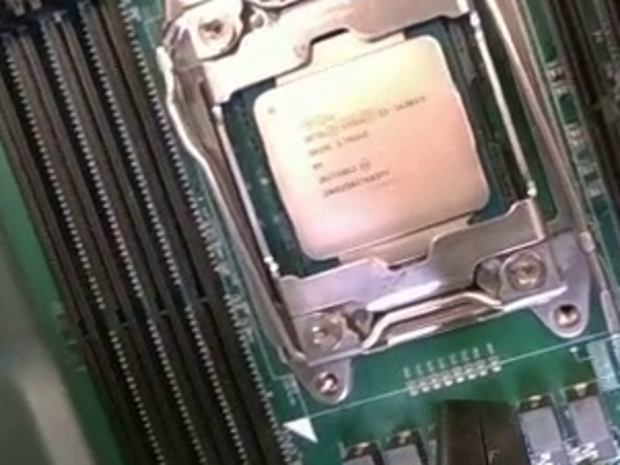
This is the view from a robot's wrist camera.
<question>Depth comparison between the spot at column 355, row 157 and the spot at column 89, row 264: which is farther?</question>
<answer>the spot at column 89, row 264</answer>
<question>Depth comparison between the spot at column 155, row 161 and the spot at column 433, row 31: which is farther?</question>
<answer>the spot at column 155, row 161</answer>
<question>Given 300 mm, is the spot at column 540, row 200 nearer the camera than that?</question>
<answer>yes</answer>
